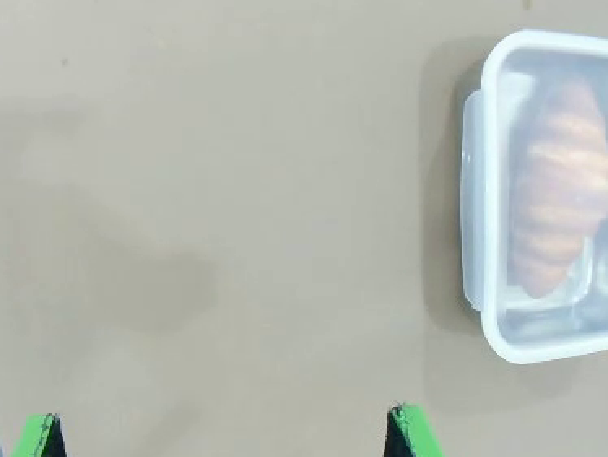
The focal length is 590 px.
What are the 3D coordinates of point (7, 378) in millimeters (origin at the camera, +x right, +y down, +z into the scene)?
(-190, 95, 338)

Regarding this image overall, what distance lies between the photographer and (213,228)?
0.349 m

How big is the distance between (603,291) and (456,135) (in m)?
0.168

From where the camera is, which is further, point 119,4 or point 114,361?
point 114,361

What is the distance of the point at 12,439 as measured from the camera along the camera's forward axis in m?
0.345

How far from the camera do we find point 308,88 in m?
0.348

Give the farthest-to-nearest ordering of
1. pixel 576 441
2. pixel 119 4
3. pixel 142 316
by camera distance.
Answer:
1. pixel 576 441
2. pixel 142 316
3. pixel 119 4

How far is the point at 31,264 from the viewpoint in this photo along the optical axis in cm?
33.2

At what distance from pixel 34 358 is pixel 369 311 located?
0.216m

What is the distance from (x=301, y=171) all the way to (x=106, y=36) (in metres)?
0.142

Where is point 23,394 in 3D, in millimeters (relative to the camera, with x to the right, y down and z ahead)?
(-180, 106, 341)

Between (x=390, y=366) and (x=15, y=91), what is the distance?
0.294m

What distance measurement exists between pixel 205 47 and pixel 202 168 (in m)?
0.071

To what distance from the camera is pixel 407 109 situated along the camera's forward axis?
360 millimetres

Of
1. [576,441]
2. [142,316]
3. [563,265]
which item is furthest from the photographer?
[576,441]

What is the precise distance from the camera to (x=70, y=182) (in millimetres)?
330

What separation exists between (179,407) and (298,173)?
0.166 meters

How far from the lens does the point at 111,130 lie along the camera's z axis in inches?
13.01

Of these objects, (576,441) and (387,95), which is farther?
(576,441)

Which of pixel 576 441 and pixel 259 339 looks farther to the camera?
pixel 576 441

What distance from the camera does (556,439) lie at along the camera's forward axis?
0.415 m

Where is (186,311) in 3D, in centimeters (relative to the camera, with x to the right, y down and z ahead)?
(-7.2, 5.0, 35.2)

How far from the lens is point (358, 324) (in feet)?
1.224
